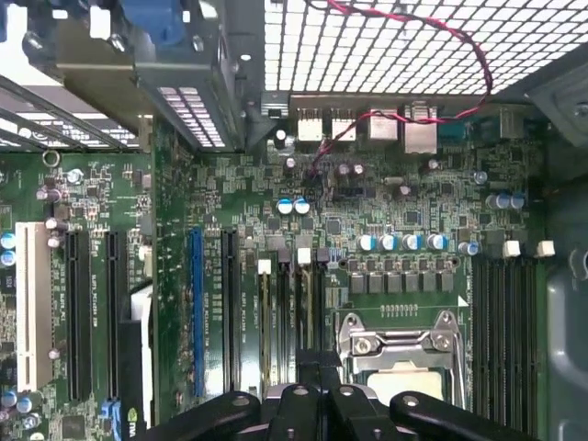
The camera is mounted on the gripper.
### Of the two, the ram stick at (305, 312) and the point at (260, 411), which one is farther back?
the ram stick at (305, 312)

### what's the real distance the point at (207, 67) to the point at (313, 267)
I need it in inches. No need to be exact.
5 inches

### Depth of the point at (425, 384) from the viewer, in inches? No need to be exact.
8 inches

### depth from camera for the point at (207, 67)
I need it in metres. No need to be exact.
0.10 metres

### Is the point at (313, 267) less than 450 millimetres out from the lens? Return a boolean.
true

